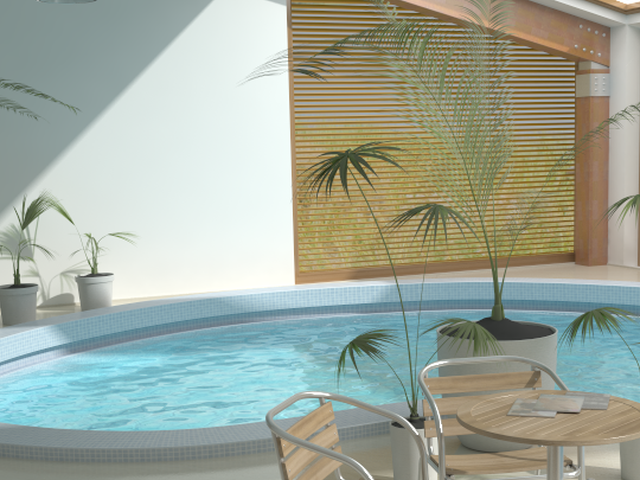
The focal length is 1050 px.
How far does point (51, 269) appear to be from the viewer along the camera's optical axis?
11.4 metres

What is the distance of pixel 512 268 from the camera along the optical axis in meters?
13.7

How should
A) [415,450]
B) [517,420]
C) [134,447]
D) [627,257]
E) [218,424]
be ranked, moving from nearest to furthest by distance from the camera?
[517,420] < [415,450] < [134,447] < [218,424] < [627,257]

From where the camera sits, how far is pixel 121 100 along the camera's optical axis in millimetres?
11606

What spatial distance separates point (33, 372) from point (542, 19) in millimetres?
7657

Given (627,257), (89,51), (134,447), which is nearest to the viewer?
(134,447)

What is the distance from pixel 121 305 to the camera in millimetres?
10903

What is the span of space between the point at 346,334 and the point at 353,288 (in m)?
1.24

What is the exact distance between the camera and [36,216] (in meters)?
10.6

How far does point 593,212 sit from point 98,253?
21.5ft

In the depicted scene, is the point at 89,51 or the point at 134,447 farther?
the point at 89,51

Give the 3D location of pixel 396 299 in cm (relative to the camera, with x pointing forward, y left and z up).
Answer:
(1198, -87, -68)

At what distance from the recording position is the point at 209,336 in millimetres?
10871

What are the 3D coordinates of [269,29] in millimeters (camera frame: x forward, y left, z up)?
(12188, 578, 2413)

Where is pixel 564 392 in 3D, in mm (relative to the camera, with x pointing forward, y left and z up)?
(3998, -937, -586)

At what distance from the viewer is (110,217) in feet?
38.2

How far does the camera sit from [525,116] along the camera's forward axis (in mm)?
18988

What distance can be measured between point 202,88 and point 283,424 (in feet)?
21.7

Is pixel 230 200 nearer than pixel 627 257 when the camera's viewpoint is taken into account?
Yes

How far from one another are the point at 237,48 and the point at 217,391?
5010mm

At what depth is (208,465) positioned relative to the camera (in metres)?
5.58

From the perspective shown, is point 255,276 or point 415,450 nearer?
point 415,450

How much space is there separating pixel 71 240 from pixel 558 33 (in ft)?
21.4
